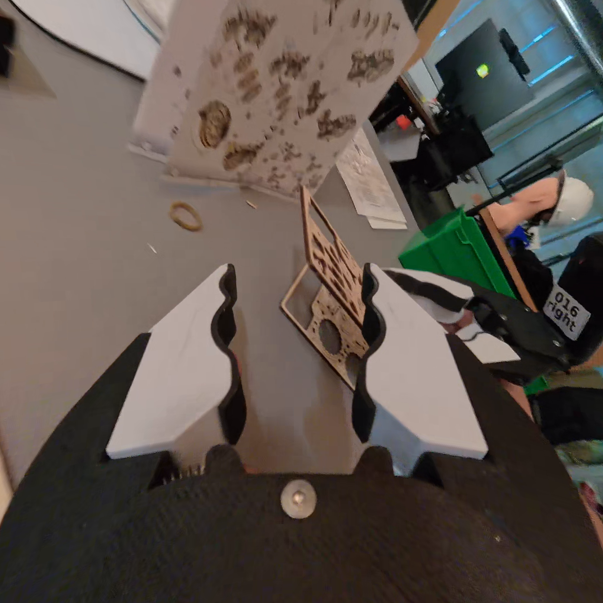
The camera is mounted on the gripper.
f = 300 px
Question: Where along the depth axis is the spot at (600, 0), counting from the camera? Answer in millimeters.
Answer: 3735 mm

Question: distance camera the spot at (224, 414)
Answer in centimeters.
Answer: 7.0 cm

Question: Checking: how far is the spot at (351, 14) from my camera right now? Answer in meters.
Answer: 0.190 m

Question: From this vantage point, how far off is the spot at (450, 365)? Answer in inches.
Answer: 3.2 in

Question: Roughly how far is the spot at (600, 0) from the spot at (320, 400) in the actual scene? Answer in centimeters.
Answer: 653.6 cm

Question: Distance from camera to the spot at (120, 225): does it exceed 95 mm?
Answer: yes

